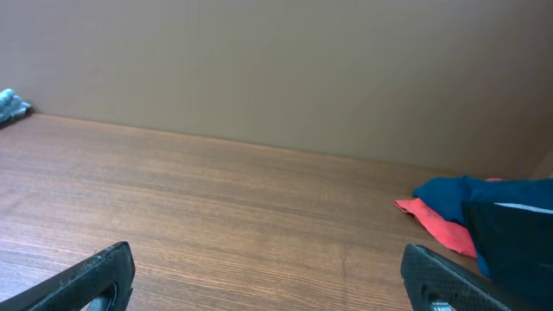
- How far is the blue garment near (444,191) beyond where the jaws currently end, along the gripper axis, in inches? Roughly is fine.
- about 12 in
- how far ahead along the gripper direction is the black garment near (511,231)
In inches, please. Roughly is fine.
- about 8 in
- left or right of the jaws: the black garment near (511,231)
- right
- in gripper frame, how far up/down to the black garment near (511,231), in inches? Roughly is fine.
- down by 6 in
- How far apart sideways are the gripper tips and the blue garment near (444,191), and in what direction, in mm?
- right by 271 mm
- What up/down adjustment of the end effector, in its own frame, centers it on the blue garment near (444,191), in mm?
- down by 168 mm
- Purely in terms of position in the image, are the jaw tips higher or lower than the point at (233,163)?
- lower
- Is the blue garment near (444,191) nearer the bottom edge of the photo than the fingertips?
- no
